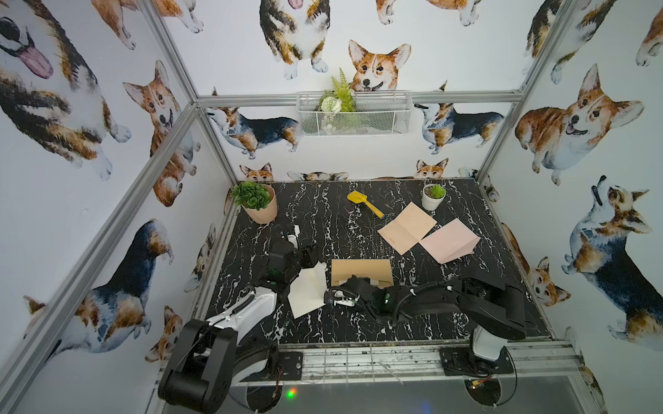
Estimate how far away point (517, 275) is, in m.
0.938
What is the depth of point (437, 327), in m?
0.822
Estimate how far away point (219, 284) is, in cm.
91.7
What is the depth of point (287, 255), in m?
0.679
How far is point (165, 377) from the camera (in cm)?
41.4
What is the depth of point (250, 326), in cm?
53.5
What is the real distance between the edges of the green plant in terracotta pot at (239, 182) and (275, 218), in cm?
18.9
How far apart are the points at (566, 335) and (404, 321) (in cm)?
59.7
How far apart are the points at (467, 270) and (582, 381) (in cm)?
61.0
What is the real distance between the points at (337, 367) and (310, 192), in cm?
70.9
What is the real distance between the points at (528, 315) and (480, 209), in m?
0.447
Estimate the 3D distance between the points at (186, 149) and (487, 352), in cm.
107.6
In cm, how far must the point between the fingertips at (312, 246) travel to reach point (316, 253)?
5.3
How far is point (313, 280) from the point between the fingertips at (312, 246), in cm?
13.9
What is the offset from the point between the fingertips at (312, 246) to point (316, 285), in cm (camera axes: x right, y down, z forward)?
1.3, 14.1, 1.1
